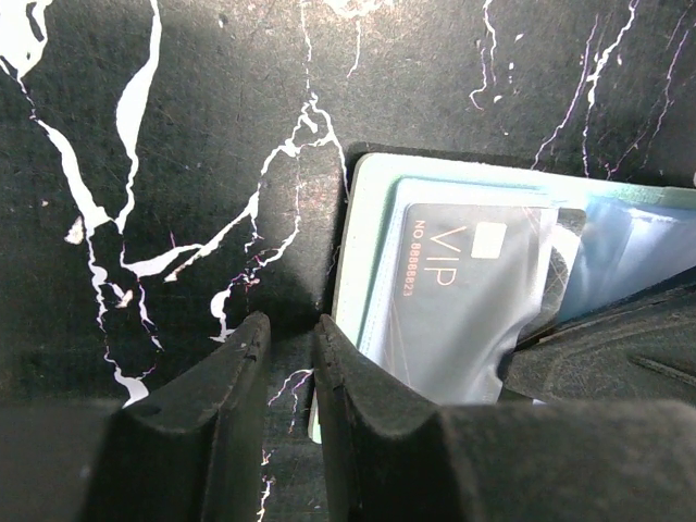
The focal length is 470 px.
[request] depth of the spot at (x=447, y=156)
Tell me briefly.
[reply] 14.5 cm or so.
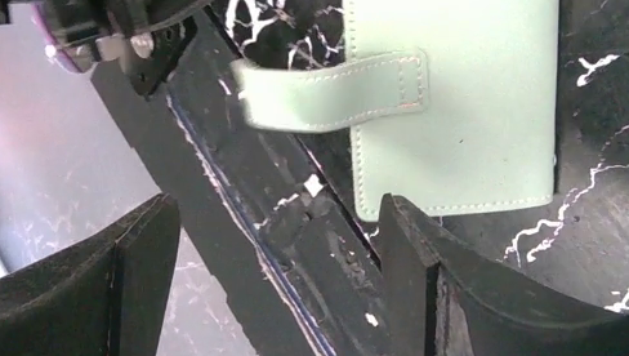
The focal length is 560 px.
[request] depth of the spot at (x=164, y=67)
Tell me briefly.
[reply] 34.1 cm or so.
